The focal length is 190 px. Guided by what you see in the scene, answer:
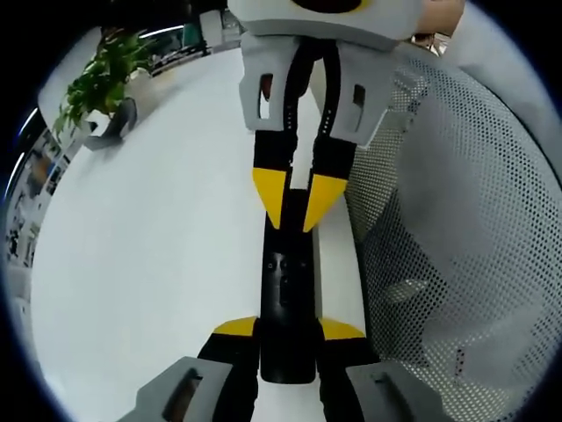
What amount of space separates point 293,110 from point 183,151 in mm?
212

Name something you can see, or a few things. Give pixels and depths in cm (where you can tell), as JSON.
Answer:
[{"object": "green potted plant", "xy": [97, 79]}, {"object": "white table", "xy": [149, 264], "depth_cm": 14.5}, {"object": "black remote control", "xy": [287, 303], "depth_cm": 11.1}, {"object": "white perforated mesh basket", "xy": [457, 229]}]

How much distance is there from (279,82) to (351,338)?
0.127 meters

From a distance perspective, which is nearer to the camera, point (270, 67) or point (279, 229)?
point (270, 67)

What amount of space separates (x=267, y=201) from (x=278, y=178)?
1.7cm

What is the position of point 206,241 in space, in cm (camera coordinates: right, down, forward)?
(-7.6, 1.4, 15.6)

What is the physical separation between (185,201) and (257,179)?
121mm

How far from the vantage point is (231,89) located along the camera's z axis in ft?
1.037

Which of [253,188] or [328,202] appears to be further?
[253,188]

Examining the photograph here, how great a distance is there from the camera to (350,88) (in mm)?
65

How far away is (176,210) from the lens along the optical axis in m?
0.172

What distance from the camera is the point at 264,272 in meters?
0.122

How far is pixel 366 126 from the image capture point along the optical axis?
3.00 inches

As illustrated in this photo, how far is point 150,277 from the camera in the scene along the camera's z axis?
0.139m

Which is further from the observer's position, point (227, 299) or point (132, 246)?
point (132, 246)

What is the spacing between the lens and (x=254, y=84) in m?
0.070

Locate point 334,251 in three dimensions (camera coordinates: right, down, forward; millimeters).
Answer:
(36, 21, 150)

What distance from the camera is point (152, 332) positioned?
4.52 inches
